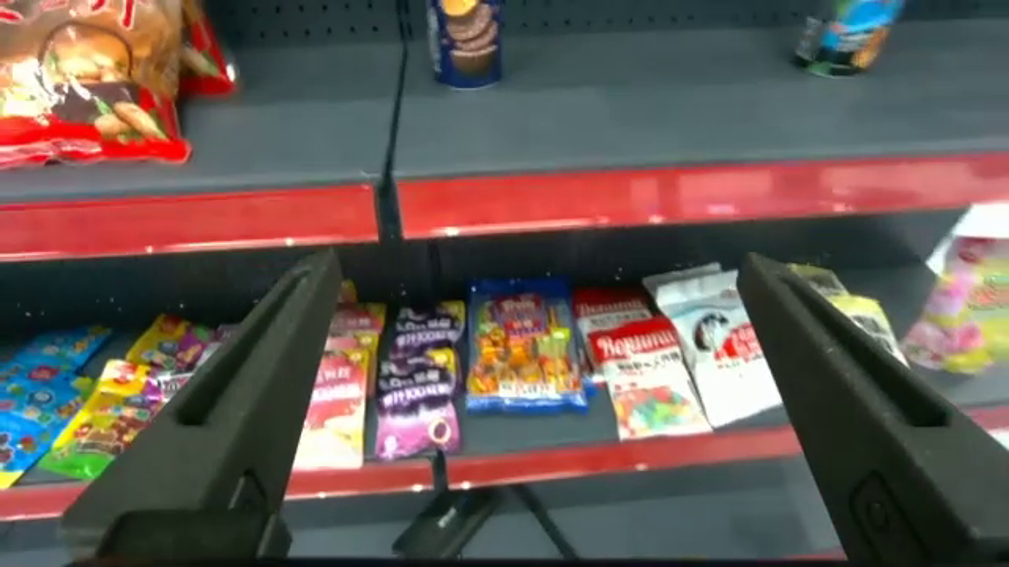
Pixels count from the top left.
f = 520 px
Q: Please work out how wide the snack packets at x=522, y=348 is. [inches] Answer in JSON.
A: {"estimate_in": 6.0}
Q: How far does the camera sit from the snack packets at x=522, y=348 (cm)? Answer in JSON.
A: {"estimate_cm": 71.6}
